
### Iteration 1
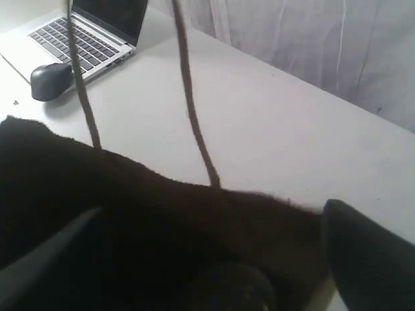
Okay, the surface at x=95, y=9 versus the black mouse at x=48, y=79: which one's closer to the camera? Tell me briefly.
The black mouse at x=48, y=79, I think.

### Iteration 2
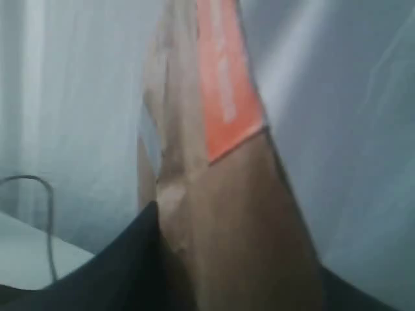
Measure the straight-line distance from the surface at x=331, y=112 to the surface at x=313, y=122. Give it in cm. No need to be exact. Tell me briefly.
Roughly 3 cm.
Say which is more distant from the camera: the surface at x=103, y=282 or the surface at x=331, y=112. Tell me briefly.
The surface at x=331, y=112 is the farther one.
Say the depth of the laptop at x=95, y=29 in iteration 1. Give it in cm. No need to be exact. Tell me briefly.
Around 79 cm.
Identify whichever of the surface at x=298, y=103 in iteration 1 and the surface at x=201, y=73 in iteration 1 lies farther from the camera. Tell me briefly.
I think the surface at x=201, y=73 in iteration 1.

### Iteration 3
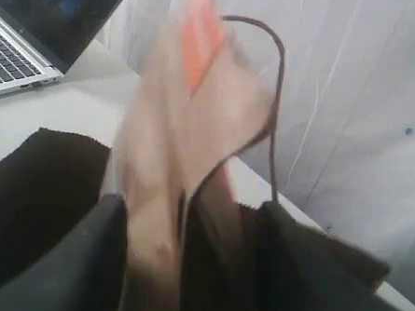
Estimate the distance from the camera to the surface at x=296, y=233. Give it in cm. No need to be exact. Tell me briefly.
About 10 cm.

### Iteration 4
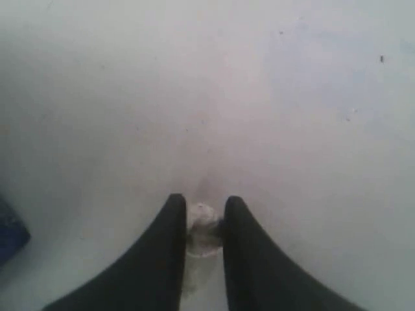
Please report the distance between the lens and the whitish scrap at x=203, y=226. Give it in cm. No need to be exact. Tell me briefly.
The camera is 12 cm from the whitish scrap at x=203, y=226.

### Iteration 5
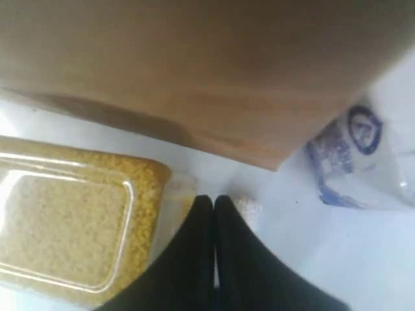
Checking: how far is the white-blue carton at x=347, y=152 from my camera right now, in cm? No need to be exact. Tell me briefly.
Approximately 10 cm.
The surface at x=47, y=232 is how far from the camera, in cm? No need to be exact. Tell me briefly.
I'd estimate 10 cm.
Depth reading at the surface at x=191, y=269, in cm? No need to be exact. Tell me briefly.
About 7 cm.
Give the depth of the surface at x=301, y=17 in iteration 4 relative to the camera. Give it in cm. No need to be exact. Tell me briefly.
The depth is 14 cm.
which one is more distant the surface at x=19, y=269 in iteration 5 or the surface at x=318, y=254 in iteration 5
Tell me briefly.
Looks like the surface at x=318, y=254 in iteration 5.

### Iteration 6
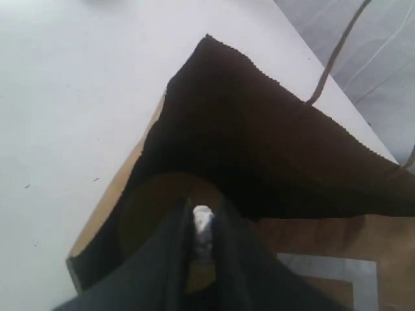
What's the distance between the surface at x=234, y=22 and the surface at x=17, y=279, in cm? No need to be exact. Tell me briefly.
They're about 54 cm apart.
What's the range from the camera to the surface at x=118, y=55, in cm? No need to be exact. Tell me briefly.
52 cm, roughly.
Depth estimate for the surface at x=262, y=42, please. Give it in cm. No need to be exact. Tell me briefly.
Depth: 62 cm.
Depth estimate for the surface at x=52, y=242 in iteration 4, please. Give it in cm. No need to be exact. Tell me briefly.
13 cm or so.
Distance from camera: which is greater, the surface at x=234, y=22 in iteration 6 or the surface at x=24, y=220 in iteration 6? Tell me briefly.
The surface at x=234, y=22 in iteration 6.
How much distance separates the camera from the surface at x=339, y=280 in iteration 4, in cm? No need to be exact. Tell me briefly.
Estimated at 12 cm.
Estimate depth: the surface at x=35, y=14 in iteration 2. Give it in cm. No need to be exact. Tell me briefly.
The depth is 52 cm.
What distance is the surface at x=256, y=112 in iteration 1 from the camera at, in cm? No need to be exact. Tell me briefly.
Roughly 55 cm from the viewpoint.
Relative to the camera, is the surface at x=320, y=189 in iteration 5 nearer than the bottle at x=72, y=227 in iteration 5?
no
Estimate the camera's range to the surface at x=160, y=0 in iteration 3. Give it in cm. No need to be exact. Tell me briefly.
91 cm.
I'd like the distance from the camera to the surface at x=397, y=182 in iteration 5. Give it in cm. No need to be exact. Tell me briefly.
Around 8 cm.
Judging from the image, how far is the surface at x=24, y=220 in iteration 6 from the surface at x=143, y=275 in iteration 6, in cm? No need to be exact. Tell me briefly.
They're about 37 cm apart.
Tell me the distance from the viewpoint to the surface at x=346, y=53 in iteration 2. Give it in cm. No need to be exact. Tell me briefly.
Roughly 50 cm from the viewpoint.
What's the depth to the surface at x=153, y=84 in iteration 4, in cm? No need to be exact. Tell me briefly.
Roughly 14 cm from the viewpoint.
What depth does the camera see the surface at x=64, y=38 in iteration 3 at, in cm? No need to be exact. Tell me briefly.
Depth: 82 cm.
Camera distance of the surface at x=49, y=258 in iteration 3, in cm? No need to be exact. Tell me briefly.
It's roughly 8 cm from the lens.
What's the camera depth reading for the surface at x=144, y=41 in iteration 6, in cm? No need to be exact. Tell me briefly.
Depth: 55 cm.
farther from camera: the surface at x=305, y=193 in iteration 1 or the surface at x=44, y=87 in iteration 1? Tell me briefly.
The surface at x=44, y=87 in iteration 1 is further.
